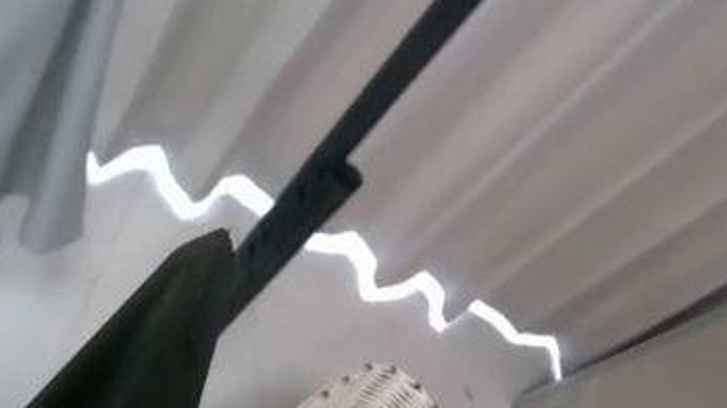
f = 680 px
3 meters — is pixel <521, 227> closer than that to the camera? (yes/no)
Yes
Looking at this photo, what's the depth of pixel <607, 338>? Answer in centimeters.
156.8 centimeters
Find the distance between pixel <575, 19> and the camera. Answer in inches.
40.2 inches
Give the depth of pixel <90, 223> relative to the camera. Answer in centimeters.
116.1 centimeters
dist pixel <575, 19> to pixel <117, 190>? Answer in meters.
0.815 meters
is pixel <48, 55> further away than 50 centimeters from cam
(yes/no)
Yes
